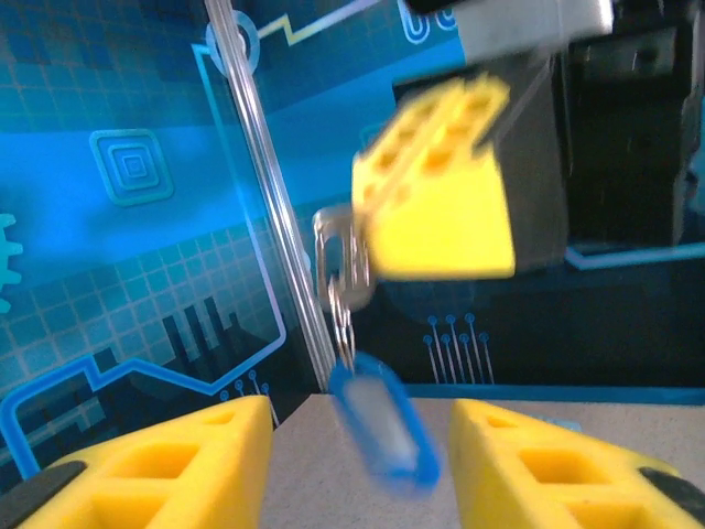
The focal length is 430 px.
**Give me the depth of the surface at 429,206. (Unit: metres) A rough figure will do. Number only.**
0.11

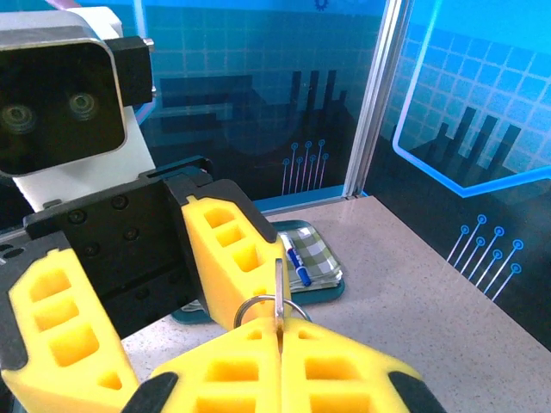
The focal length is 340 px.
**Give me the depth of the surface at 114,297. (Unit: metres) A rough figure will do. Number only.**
0.14

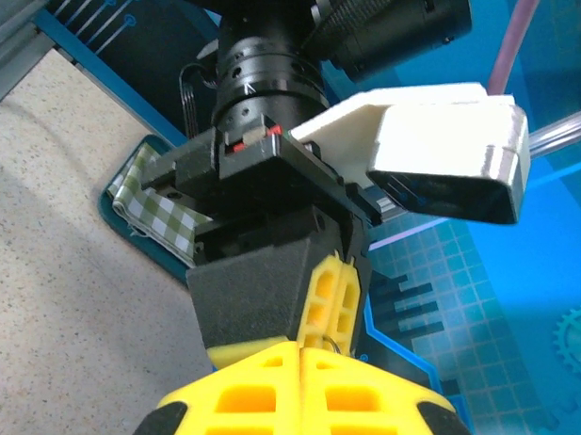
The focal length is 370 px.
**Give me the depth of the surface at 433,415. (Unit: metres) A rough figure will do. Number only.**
0.06

